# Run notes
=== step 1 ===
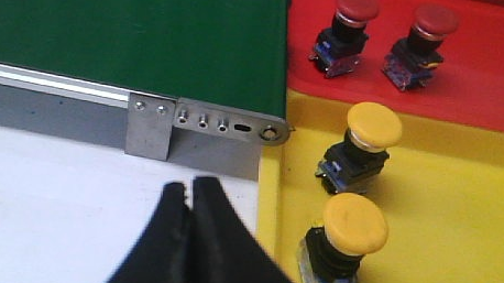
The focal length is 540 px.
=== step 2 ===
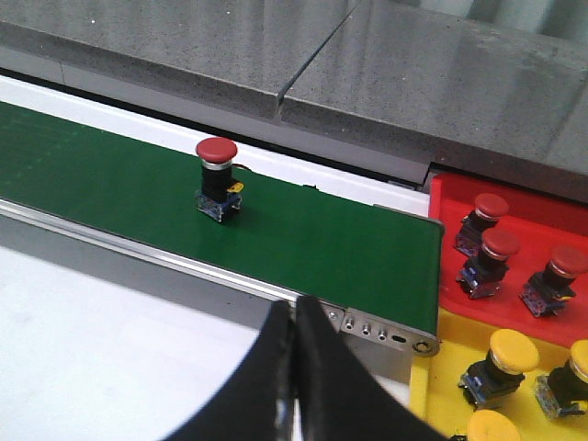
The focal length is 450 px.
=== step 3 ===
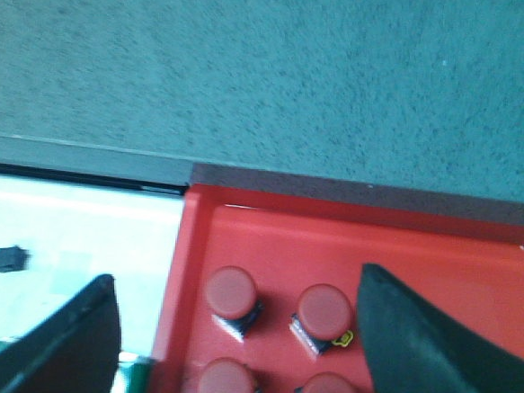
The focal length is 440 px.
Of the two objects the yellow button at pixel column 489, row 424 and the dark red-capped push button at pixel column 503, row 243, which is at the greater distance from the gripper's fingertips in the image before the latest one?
dark red-capped push button
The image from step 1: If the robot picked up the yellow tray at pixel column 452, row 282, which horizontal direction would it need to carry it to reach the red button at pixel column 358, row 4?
left
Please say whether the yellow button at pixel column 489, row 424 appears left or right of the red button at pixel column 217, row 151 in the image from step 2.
right
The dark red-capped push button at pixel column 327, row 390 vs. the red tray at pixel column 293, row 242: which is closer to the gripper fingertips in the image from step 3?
dark red-capped push button
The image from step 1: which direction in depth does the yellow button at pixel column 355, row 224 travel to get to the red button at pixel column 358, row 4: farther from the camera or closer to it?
farther
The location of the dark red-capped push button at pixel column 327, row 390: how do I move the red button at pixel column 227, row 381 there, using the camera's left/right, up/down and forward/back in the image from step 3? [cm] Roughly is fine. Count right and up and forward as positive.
6, 0, 0
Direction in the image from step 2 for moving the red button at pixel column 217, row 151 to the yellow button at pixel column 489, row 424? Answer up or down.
down
